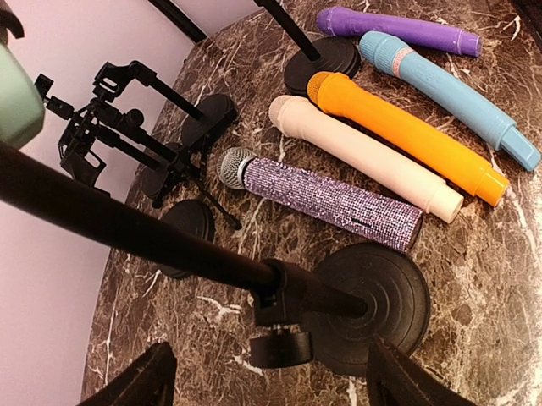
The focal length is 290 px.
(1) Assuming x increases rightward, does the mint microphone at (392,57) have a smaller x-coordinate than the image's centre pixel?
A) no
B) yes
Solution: A
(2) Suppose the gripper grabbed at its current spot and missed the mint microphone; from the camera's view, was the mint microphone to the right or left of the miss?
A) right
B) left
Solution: A
